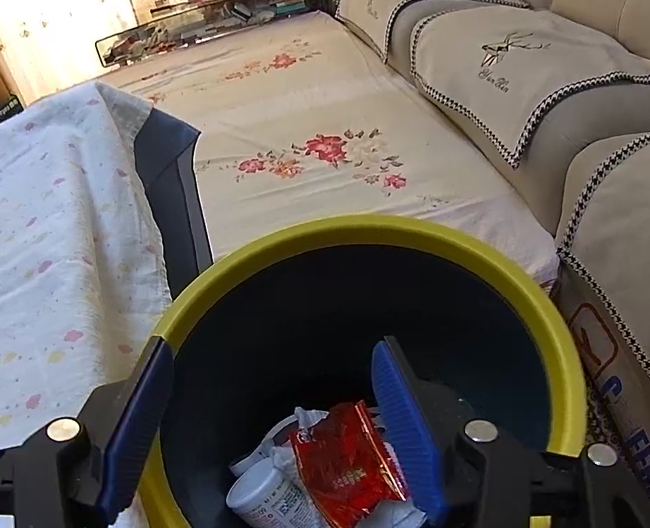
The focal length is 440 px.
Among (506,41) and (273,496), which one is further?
(506,41)

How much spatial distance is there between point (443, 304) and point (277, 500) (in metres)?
0.159

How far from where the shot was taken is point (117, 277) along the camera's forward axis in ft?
0.860

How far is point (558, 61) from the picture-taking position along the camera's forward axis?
77.0 cm

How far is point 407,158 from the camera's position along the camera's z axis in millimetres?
1083

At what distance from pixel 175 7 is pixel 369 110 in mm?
1636

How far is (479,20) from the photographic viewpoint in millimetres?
979

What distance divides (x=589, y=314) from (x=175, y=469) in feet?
2.692

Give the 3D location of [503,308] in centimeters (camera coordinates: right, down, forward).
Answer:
(10.3, 2.6, 23.5)

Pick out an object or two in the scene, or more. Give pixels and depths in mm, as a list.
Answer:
- red wrapper [350,466]: 265 mm
- bin [346,237]: 271 mm
- white bottle [276,512]: 232 mm

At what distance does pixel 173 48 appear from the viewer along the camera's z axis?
2.031 meters

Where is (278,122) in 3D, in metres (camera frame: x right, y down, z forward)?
(-0.139, -0.443, 1.301)

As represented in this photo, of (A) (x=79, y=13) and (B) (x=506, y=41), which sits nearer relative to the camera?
(B) (x=506, y=41)

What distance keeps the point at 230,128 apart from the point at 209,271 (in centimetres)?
117.1

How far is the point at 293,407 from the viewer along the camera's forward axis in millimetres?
326

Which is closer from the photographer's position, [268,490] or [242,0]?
[268,490]

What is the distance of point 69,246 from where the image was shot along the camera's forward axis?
0.219 m

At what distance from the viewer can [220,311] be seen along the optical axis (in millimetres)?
257
